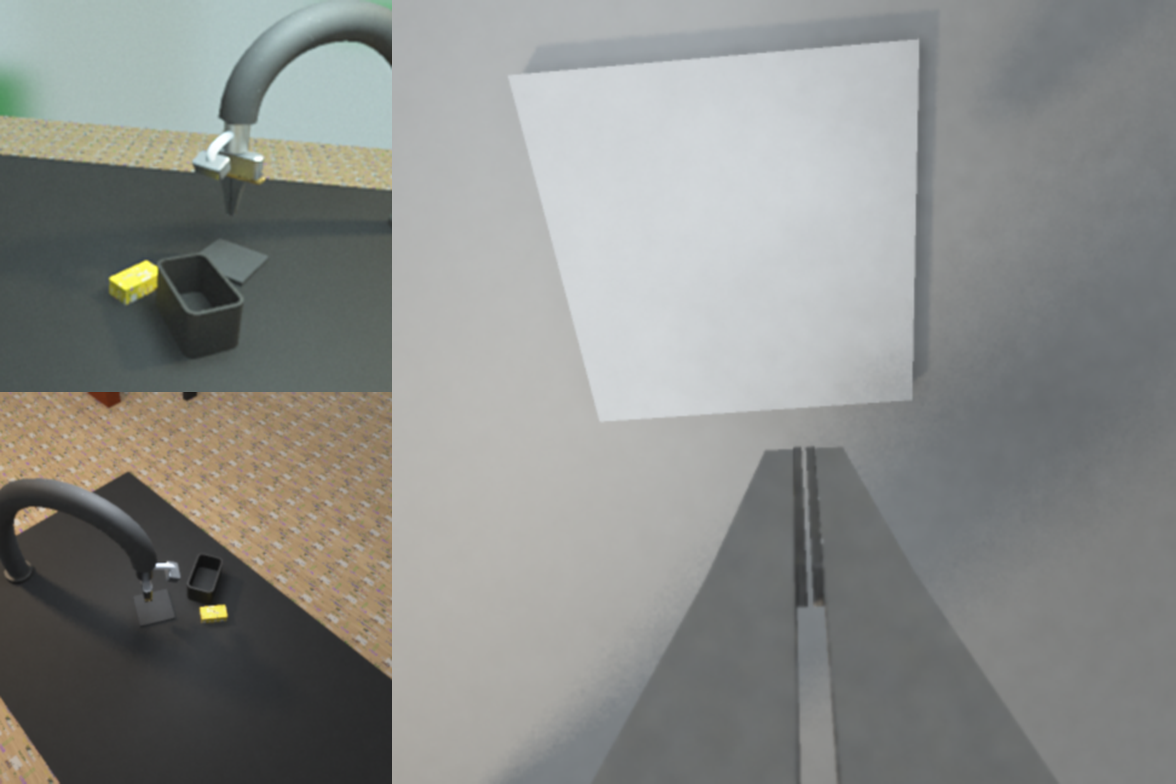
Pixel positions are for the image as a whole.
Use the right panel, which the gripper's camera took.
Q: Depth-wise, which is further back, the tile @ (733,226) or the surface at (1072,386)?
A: the surface at (1072,386)
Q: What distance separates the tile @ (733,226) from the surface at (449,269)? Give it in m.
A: about 0.095 metres
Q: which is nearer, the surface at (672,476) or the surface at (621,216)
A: the surface at (621,216)
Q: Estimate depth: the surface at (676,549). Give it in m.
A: about 0.254 metres
